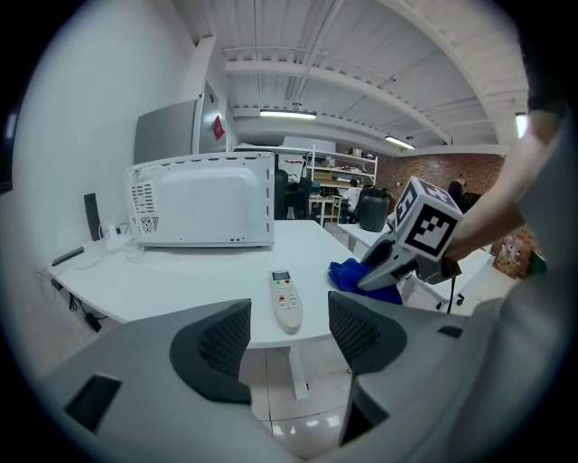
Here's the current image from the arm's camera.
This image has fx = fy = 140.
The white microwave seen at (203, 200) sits 1ft from the camera.
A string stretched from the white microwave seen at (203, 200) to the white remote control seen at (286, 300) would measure 1ft.
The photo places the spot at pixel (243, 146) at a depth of 10ft.
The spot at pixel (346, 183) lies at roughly 11ft from the camera.
